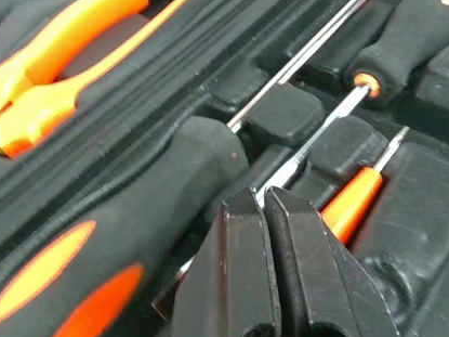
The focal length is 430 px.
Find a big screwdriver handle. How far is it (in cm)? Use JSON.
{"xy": [438, 10], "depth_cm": 14.7}
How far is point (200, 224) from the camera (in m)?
0.119
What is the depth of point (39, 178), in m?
0.115
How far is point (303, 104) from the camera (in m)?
0.131
